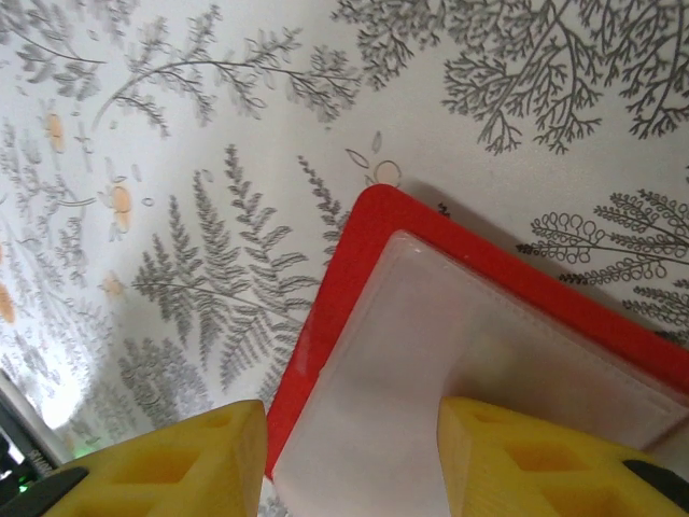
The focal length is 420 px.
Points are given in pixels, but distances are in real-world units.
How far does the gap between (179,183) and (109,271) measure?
2.91 inches

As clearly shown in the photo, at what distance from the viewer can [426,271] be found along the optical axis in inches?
3.60

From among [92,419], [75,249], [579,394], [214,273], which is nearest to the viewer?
[579,394]

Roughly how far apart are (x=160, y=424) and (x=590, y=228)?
19.7 centimetres

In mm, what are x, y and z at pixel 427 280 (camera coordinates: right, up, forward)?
(17, -5, 92)

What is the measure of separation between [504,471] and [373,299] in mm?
48

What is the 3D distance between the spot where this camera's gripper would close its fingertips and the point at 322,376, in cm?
2.4

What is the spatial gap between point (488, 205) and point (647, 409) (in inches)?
1.93

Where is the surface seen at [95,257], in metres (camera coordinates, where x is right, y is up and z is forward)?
(-0.120, 0.000, 0.198)

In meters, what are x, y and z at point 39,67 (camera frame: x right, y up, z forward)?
(-0.140, 0.087, 0.189)

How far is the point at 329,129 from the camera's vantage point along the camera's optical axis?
4.36 inches

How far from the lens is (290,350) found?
137mm

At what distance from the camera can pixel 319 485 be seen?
0.126m

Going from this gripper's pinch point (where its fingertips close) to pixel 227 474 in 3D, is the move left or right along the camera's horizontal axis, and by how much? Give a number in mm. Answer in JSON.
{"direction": "left", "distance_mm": 20}

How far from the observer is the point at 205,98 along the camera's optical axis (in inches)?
5.28

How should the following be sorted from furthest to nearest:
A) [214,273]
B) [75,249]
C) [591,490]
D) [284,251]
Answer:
1. [75,249]
2. [214,273]
3. [284,251]
4. [591,490]

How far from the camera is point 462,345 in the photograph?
0.092 meters

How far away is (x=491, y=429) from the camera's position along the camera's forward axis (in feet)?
0.240

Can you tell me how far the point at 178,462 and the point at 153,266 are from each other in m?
0.117

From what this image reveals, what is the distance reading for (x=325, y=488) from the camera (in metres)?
0.125

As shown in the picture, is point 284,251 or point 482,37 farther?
point 284,251

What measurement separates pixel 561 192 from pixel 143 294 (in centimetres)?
16.5

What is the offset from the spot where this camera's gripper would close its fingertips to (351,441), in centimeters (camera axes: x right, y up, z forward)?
(0.0, -1.5, 2.2)

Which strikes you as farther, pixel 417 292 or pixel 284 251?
pixel 284 251

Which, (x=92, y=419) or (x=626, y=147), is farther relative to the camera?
(x=92, y=419)

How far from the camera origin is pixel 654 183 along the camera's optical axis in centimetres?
7.5

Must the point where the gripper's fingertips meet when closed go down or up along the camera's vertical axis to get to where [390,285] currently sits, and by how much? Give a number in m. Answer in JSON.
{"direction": "up", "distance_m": 0.029}
